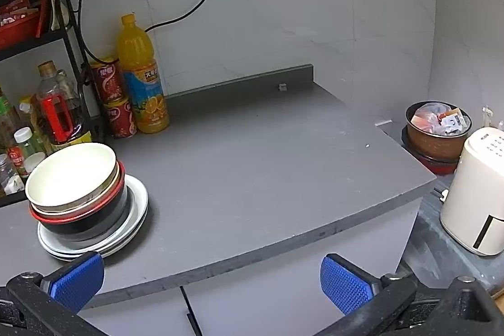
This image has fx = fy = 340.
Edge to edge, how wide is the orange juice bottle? The estimated width of the orange juice bottle is 7.8cm.
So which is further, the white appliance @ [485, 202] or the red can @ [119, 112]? Of the white appliance @ [485, 202] and the red can @ [119, 112], the more remote from the camera is the red can.
